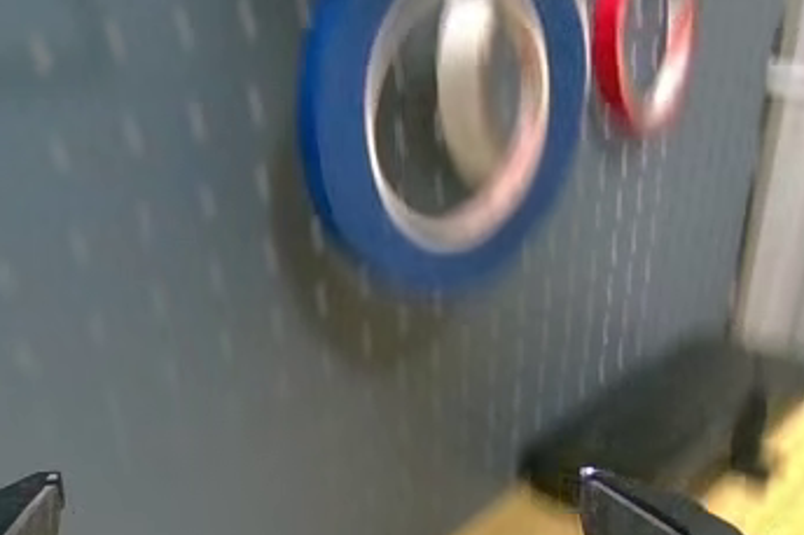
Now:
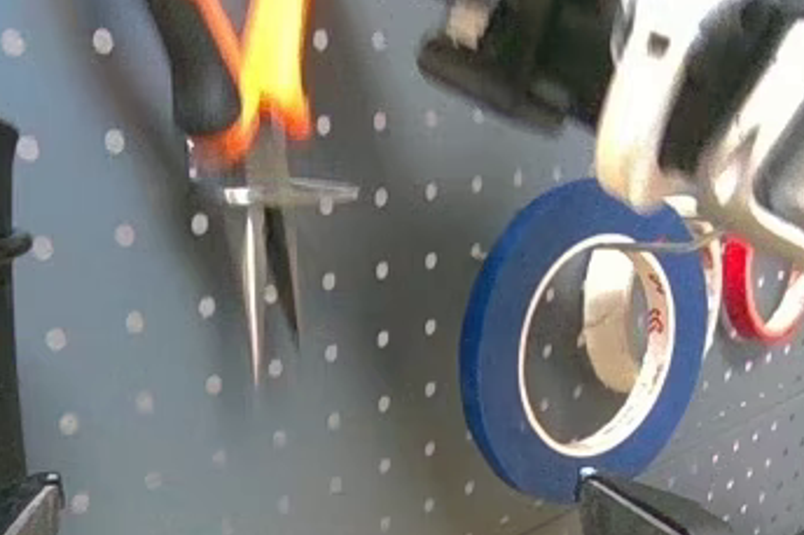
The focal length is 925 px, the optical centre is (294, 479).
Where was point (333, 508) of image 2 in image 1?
[157, 323]
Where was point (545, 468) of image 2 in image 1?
[409, 267]
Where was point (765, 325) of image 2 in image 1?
[640, 113]
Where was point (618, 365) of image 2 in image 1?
[482, 149]
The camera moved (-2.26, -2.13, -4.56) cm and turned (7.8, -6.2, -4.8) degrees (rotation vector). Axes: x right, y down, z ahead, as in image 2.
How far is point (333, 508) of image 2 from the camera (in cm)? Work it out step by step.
In image 1: (157, 323)
Lens distortion: small
Corrected for the turn = (157, 323) rotated by (-7.8, 6.2, 4.8) degrees = (267, 445)
Disparity in x = 267 − 333 = -66 px
Pixels from centre = 267 − 294 = -27 px
Depth = (focal length × move right − pixels from centre × move ahead) ÷ disparity = (925 × (-2.26) − (-27) × (-4.56)) ÷ (-66) = (-2090.5 − 123.12) ÷ (-66) = -2213.62 ÷ (-66) = 33.5 cm
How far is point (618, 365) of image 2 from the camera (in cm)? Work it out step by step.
In image 1: (482, 149)
Lens distortion: small
Corrected for the turn = (482, 149) rotated by (-7.8, 6.2, 4.8) degrees = (602, 298)
Disparity in y = 298 − 365 = -67 px
Pixels from centre = 298 − 479 = -181 px
Depth = (focal length × move down − pixels from centre × move ahead) ÷ disparity = (925 × (-2.13) − (-181) × (-4.56)) ÷ (-67) = (-1970.25 − 825.36) ÷ (-67) = -2795.61 ÷ (-67) = 41.7 cm
